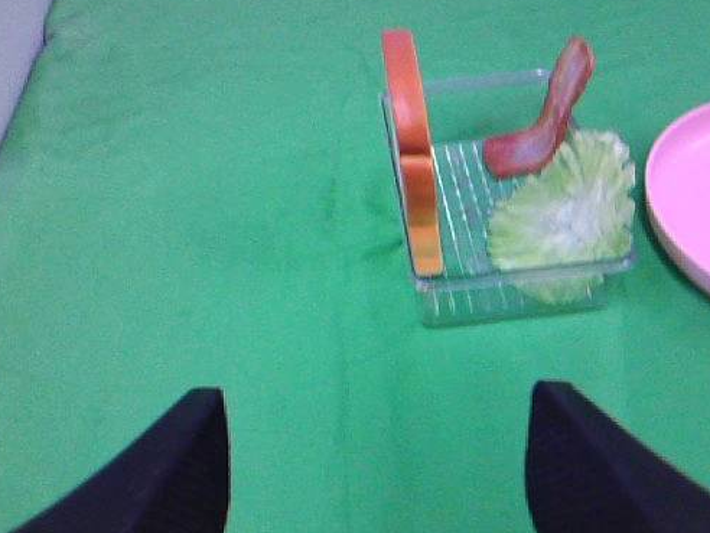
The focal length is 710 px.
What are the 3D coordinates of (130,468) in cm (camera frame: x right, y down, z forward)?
(-2.8, 2.5, 9.1)

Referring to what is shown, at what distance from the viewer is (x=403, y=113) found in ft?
1.283

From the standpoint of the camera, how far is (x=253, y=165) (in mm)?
559

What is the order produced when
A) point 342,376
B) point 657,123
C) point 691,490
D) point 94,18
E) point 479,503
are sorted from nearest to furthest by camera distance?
point 691,490
point 479,503
point 342,376
point 657,123
point 94,18

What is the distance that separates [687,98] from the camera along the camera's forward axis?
1.891 feet

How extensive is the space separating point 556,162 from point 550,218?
4.4 centimetres

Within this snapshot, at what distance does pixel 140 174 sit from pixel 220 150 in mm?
63

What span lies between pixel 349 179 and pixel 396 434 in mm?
213

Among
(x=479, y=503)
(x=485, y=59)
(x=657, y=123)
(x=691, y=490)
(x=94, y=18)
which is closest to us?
(x=691, y=490)

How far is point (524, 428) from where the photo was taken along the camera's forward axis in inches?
15.75

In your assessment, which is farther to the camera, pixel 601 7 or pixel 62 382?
pixel 601 7

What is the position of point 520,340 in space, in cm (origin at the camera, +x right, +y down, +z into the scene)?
(10.2, 4.5, 43.7)

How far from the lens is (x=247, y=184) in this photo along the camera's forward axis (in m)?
0.545

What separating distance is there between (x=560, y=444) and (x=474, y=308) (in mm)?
339

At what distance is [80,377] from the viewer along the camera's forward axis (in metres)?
0.442

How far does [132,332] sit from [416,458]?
199 millimetres

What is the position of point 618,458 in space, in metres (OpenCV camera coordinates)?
(0.033, 0.024, 0.091)

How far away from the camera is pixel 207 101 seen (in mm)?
616

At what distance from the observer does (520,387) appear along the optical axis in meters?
0.416

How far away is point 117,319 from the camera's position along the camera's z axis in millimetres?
469

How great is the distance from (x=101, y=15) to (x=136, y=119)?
0.186 meters

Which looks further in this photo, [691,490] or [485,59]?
[485,59]
